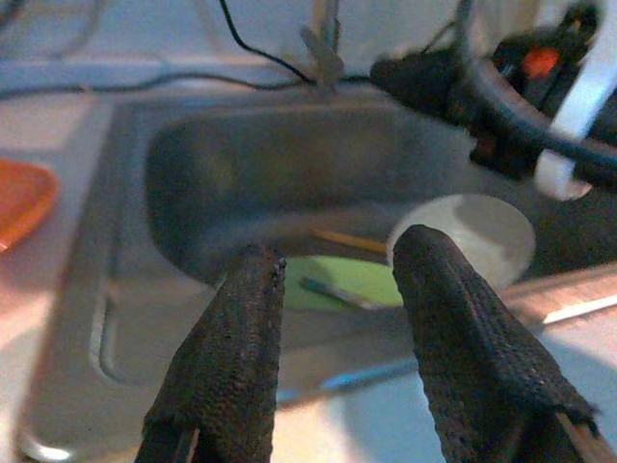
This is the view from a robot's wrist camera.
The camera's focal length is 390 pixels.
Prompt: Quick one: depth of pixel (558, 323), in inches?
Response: 7.5 in, roughly.

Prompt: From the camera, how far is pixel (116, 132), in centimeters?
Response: The camera is 36.4 cm from pixel (116, 132).

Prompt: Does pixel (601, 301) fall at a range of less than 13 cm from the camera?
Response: no

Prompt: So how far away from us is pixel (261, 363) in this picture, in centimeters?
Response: Roughly 6.6 cm.

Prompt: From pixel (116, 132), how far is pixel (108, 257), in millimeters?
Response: I get 206 mm.

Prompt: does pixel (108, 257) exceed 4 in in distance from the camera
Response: yes

